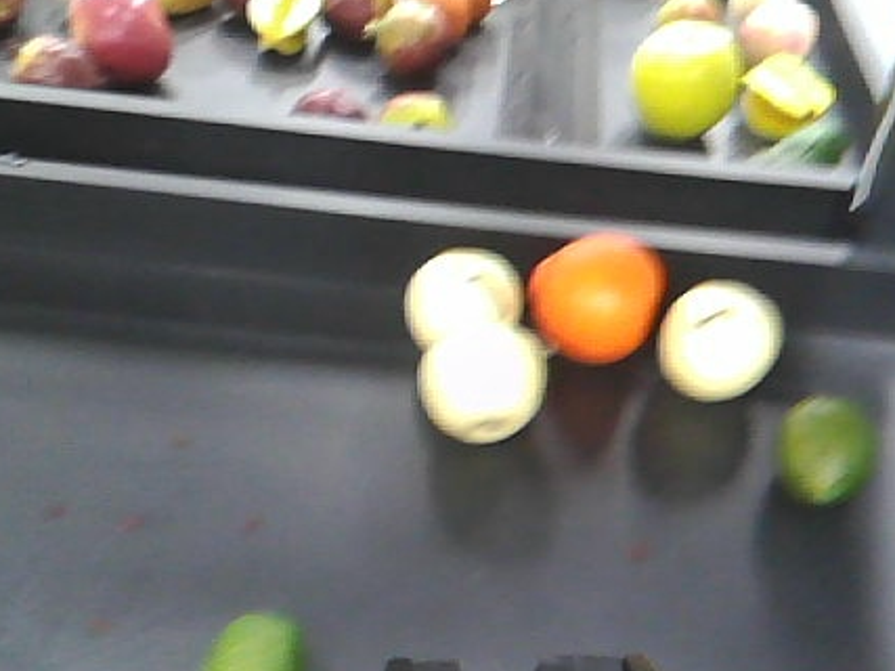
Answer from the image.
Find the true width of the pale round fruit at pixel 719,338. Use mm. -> About 88 millimetres.
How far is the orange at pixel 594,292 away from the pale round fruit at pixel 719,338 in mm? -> Around 94 millimetres.
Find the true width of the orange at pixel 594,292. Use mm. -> About 96 millimetres, judging by the image.
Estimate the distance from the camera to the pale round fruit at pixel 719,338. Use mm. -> Looks like 716 millimetres.
